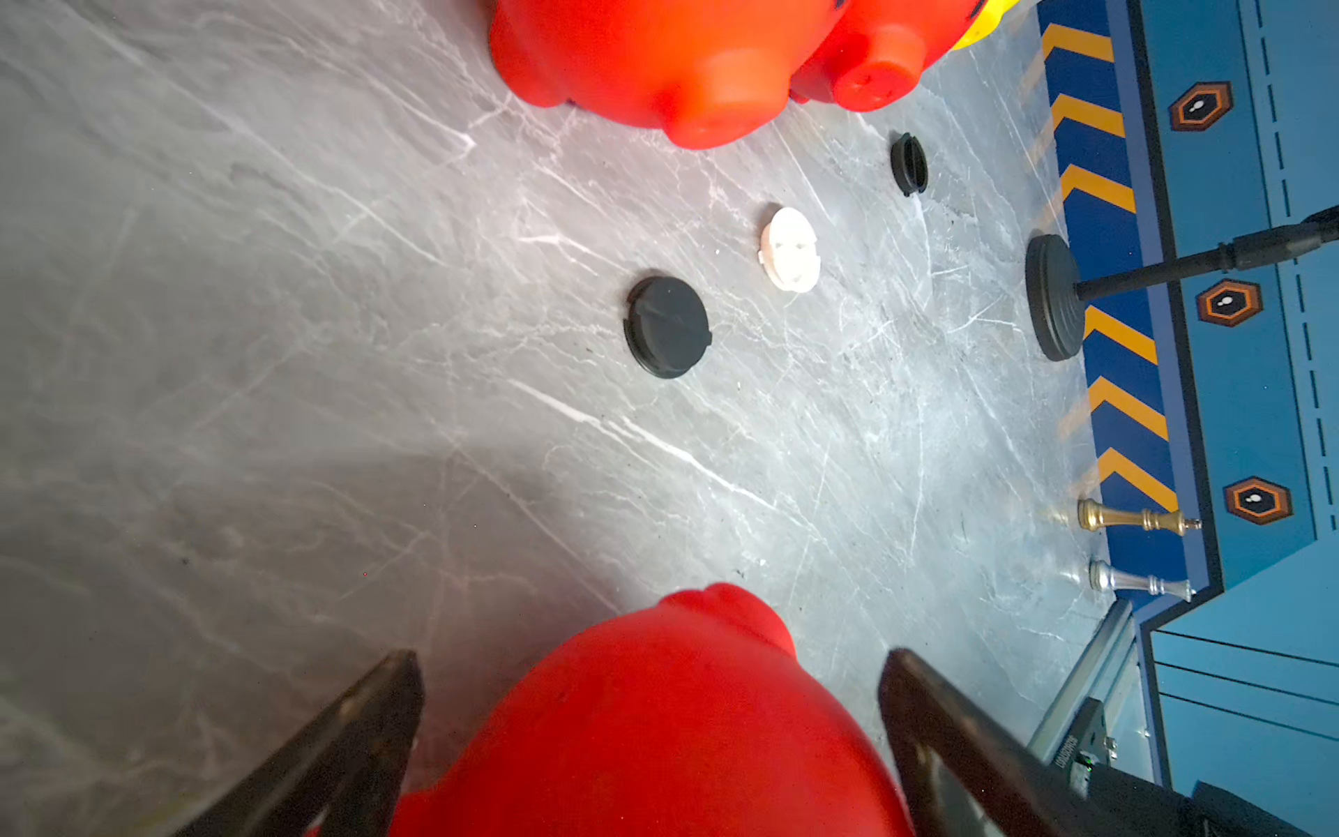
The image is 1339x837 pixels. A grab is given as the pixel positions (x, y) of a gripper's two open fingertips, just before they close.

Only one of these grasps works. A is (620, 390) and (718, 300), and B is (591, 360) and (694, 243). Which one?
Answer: A

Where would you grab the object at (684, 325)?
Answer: [[604, 381], [713, 278]]

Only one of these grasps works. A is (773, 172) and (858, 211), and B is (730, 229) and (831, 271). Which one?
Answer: B

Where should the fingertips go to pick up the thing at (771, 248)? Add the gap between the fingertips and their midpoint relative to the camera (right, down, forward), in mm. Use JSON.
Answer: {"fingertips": [[765, 189], [805, 316]], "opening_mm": 57, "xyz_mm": [61, -68, 218]}

